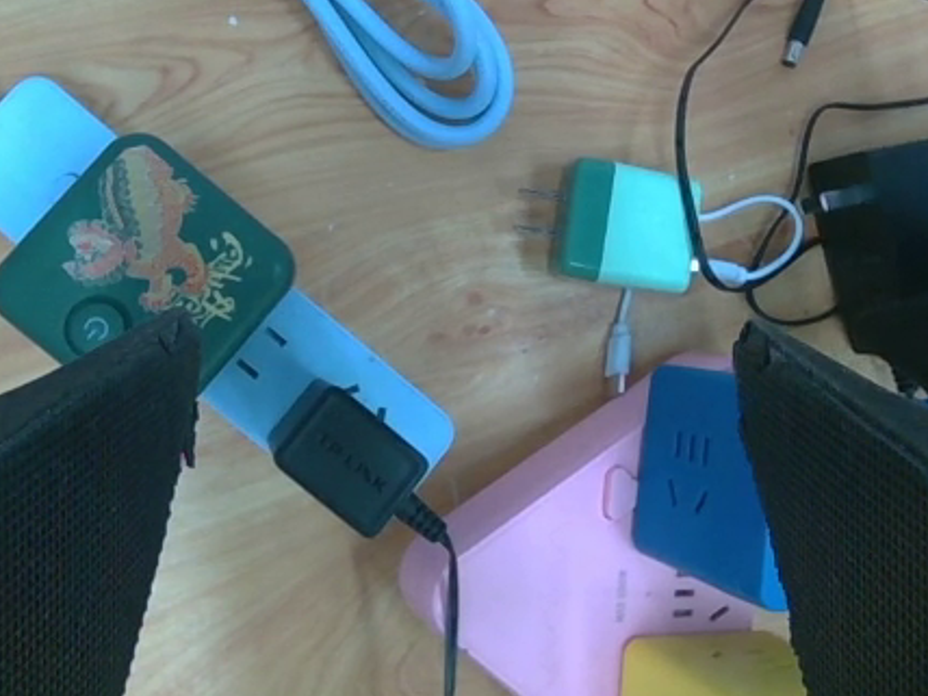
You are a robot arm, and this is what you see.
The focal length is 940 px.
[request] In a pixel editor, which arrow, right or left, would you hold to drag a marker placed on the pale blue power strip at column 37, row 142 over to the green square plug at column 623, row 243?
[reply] right
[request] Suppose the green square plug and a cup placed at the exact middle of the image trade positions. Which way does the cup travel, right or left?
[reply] right
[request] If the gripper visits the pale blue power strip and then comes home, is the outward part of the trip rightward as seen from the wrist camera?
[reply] no
